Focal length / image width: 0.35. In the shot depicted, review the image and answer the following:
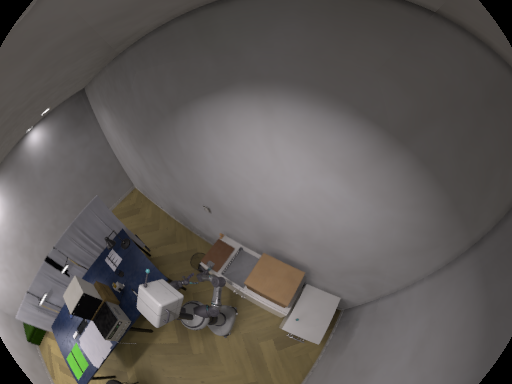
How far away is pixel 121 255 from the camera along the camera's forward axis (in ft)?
5.754

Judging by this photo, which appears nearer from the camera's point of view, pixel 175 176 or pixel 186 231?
pixel 175 176

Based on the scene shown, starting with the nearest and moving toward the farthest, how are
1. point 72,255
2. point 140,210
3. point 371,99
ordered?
point 371,99, point 72,255, point 140,210

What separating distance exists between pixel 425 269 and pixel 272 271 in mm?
1138

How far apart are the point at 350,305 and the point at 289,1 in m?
2.470

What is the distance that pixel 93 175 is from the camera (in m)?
2.614

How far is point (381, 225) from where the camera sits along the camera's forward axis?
66.4cm

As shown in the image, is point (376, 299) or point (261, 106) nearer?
point (261, 106)

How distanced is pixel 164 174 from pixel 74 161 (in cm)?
262.0

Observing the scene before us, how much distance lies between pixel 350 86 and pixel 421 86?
8.66 inches

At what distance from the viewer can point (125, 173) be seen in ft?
11.004

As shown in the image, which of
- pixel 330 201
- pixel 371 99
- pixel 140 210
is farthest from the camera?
pixel 140 210

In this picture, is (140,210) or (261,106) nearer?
(261,106)

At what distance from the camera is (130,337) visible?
5.052 ft

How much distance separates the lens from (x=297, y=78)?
47.2 cm

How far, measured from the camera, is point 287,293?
3.965ft

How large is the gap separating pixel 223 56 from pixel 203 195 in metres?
1.156

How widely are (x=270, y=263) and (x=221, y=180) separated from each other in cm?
79.5

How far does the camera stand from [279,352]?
1548mm

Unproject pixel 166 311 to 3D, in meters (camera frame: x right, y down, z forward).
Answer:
(-0.412, 0.550, 0.614)

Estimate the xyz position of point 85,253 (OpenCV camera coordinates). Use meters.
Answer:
(-2.379, 0.858, 1.545)

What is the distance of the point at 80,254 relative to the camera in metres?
1.469

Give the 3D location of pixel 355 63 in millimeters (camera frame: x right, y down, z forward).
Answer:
(274, -354, 344)
